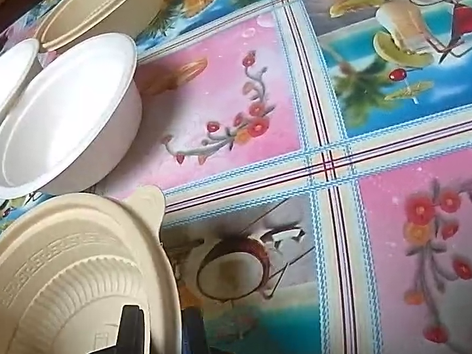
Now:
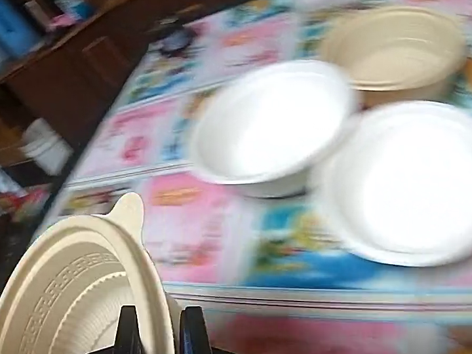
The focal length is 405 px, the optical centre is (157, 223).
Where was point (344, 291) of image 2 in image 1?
hidden
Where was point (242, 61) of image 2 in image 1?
hidden
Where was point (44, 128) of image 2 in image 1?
out of view
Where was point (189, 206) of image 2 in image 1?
out of view
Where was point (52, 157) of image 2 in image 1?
out of view
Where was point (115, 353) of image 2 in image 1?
on the gripper
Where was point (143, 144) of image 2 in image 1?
out of view
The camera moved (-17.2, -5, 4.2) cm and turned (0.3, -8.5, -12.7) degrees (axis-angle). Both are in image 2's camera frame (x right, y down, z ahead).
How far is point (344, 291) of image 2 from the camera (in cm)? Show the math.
Match in image 1: hidden, so can't triangulate
Depth ≈ 24.5 cm
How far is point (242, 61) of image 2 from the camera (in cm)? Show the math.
Match in image 1: hidden, so can't triangulate
Depth ≈ 50.5 cm
